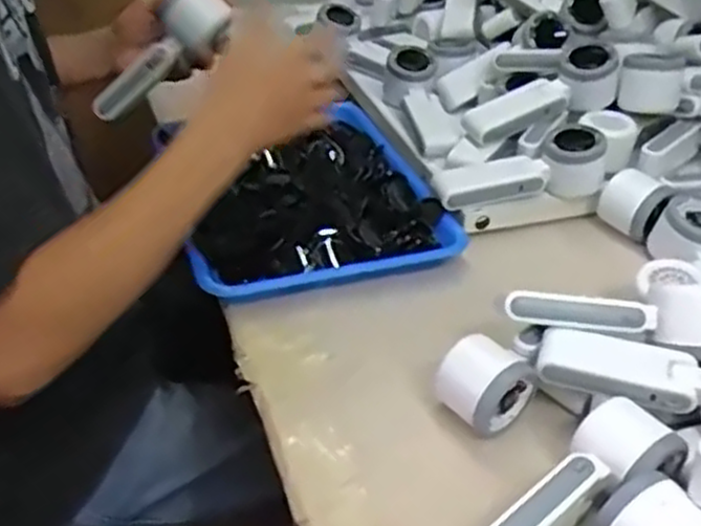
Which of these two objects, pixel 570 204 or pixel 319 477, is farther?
pixel 570 204

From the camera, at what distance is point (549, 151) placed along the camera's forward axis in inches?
30.53

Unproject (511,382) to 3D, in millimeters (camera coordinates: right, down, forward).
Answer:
(111, 83, 543)

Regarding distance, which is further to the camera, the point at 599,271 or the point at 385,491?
the point at 599,271

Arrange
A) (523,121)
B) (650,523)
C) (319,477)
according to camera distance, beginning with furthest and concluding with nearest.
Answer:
(523,121), (319,477), (650,523)

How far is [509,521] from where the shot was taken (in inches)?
18.28

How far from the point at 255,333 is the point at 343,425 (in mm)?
114

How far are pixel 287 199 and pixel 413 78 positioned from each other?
0.27m

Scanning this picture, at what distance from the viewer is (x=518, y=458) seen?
1.831ft

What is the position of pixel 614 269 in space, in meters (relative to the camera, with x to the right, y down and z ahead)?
(0.244, 0.006, 0.730)

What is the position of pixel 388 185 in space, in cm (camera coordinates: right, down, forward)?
(3.8, -7.8, 78.8)

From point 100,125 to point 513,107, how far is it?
0.43 m

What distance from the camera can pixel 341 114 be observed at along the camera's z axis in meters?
0.91

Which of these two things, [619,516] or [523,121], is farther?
[523,121]

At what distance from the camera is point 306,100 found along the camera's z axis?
66.5 centimetres

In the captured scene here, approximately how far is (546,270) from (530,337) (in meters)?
0.15

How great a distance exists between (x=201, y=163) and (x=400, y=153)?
0.31m

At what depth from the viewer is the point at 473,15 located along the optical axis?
3.362ft

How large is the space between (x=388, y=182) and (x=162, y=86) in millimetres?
253

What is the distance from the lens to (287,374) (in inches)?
24.34

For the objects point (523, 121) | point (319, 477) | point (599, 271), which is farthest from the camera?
point (523, 121)

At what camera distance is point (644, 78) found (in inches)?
32.25

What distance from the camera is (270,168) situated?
2.686 feet
